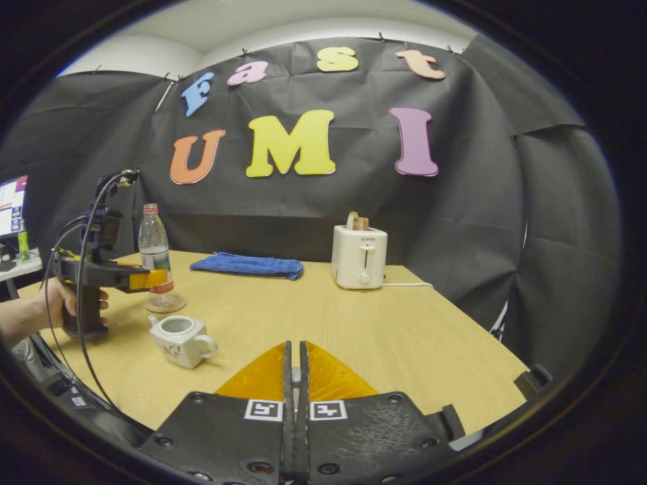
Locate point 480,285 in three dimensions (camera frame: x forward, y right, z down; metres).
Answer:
(0.647, 0.608, 0.176)

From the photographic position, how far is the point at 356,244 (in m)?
0.522

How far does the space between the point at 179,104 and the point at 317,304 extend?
145.2 centimetres

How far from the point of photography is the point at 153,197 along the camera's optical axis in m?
0.835

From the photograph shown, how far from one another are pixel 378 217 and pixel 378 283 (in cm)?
29.2

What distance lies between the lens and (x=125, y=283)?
0.200m

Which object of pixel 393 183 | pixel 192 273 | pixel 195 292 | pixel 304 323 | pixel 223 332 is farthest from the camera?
pixel 393 183

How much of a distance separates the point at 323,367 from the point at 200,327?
0.183m

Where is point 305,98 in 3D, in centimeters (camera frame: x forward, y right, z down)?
(71.8, -5.2, -69.9)

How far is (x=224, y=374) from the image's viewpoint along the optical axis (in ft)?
0.628

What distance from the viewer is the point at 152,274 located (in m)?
0.262

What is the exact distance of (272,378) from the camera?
87 millimetres

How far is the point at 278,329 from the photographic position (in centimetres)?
32.7

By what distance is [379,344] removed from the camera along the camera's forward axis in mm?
288

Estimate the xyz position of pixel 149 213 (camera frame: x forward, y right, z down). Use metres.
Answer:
(0.302, -0.320, -0.065)

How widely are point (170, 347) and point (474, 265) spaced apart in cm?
88.2

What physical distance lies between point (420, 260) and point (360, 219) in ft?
1.022

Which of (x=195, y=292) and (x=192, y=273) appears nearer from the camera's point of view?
(x=195, y=292)

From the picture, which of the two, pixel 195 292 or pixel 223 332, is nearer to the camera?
pixel 223 332

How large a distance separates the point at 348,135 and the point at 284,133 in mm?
254

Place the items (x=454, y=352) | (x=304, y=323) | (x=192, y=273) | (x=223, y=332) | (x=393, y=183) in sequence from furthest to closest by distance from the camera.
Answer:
(x=393, y=183)
(x=192, y=273)
(x=304, y=323)
(x=223, y=332)
(x=454, y=352)

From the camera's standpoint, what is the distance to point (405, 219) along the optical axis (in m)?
0.714

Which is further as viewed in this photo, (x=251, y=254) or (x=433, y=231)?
(x=251, y=254)
